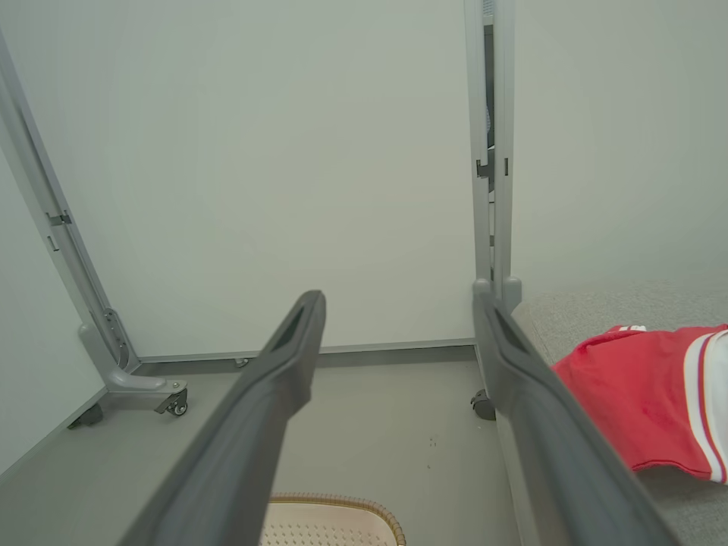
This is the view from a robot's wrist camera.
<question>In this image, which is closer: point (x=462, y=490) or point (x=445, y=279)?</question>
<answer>Point (x=462, y=490).</answer>
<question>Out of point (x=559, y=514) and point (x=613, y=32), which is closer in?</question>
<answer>Point (x=559, y=514).</answer>
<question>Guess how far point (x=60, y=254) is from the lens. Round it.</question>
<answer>0.86 m.</answer>
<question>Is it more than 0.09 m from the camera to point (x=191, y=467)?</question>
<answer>Nope.</answer>
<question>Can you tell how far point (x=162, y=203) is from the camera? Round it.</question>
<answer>0.88 m.</answer>
